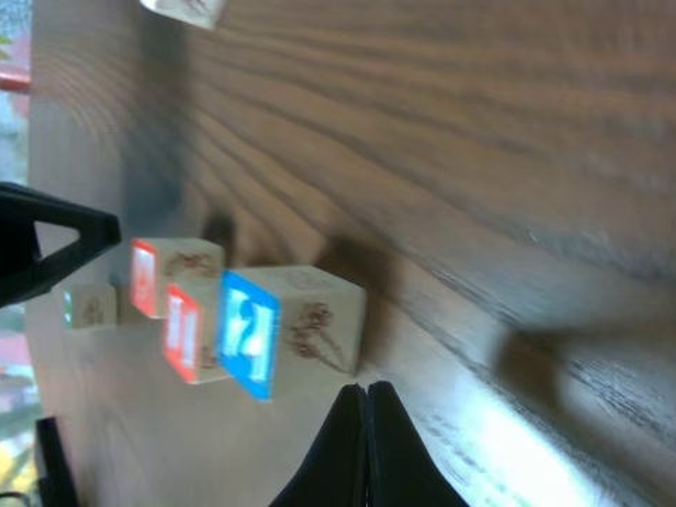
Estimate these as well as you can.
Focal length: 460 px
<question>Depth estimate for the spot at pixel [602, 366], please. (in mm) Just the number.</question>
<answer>81</answer>
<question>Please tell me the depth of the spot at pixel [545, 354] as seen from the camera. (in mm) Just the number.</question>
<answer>90</answer>
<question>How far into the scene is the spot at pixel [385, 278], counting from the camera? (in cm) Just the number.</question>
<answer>12.5</answer>
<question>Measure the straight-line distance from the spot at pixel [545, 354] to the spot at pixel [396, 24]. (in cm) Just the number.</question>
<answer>9.0</answer>
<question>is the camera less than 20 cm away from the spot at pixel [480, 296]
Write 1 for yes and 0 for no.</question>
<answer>1</answer>
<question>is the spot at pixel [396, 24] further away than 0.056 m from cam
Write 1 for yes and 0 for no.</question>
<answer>1</answer>
